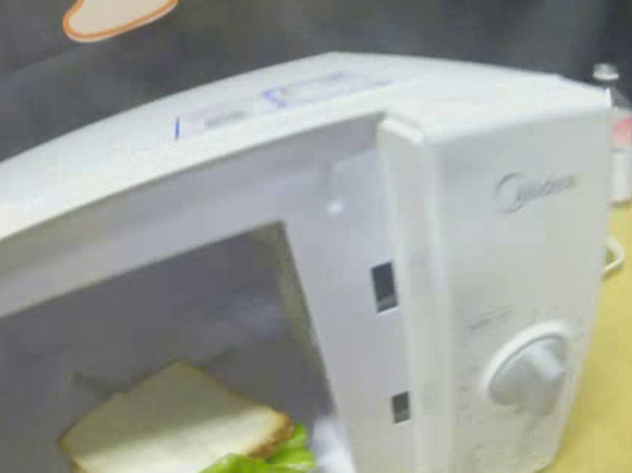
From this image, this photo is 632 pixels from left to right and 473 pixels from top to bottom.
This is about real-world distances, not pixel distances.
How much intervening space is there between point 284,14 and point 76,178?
39.9cm

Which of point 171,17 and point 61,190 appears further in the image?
point 171,17

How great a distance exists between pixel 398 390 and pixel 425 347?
0.158 feet

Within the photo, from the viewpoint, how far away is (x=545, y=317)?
17.7 cm

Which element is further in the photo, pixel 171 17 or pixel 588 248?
pixel 171 17

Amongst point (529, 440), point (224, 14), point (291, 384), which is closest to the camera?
point (529, 440)

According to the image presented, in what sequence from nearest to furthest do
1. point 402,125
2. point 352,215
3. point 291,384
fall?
point 402,125 < point 352,215 < point 291,384

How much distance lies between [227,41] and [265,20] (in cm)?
4.9

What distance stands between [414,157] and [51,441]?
350 mm

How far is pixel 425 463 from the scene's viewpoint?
24.2cm

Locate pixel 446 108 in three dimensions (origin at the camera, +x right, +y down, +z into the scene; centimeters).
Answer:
(4.4, -4.9, 15.5)

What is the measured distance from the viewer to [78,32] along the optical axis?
1.381 ft

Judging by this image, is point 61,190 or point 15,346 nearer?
point 61,190

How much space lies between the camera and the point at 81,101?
456mm

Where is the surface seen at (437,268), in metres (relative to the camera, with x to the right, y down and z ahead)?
(0.040, 0.011, 0.158)

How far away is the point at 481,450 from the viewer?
210 millimetres

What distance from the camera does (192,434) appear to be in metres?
0.25

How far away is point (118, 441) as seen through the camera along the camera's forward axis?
24.7cm

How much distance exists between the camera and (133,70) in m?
0.46

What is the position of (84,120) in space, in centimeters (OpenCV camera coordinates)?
(-23.7, -14.9, 46.7)

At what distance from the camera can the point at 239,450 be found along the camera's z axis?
0.23m

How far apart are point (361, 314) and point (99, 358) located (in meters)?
0.33

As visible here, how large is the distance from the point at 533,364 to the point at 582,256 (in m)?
0.05
